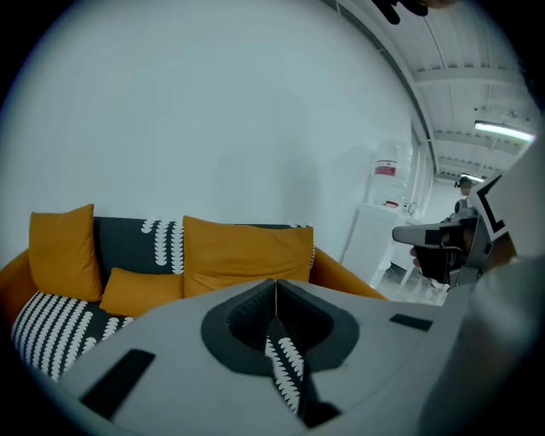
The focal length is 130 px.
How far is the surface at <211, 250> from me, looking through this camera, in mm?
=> Approx. 391 millimetres
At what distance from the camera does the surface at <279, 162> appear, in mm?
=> Approx. 583 millimetres
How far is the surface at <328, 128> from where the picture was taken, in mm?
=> Approx. 623 millimetres
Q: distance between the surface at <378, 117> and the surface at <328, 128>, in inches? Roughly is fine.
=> Approx. 27 inches
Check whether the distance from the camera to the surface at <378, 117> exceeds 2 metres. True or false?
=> False
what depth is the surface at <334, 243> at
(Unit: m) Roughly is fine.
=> Approx. 0.91 metres
